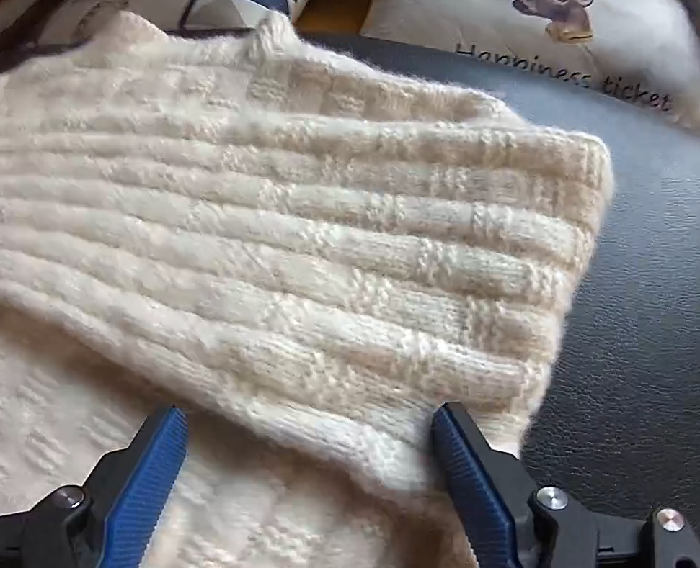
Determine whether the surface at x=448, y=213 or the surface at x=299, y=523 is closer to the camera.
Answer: The surface at x=299, y=523.
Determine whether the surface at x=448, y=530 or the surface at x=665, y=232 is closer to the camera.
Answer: The surface at x=448, y=530.
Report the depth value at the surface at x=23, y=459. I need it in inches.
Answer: Maybe 4.2 inches.
